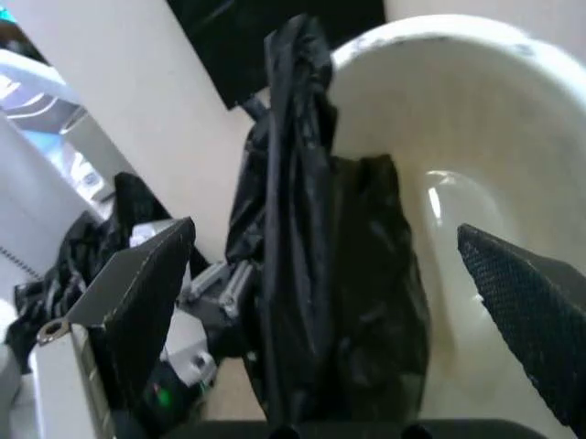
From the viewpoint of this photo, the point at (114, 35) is 579 millimetres away.
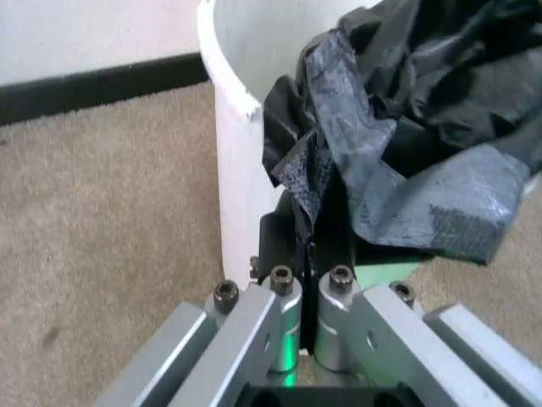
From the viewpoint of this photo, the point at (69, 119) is 484 millimetres away.
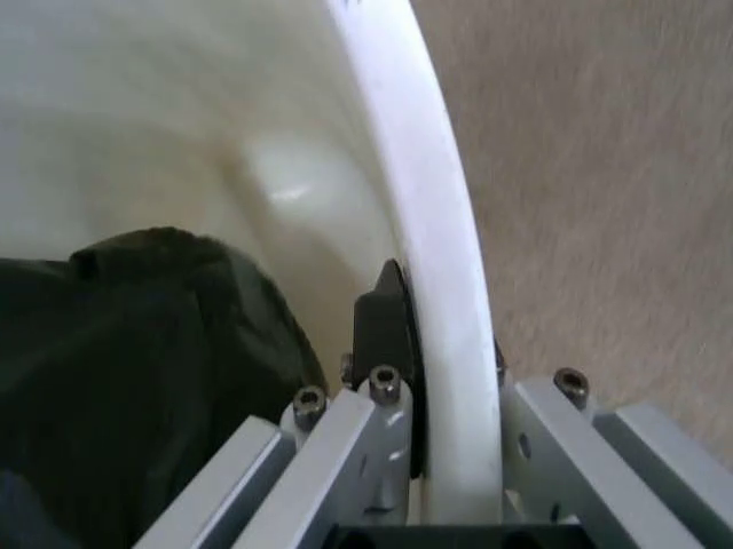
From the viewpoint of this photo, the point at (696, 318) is 358 millimetres away.
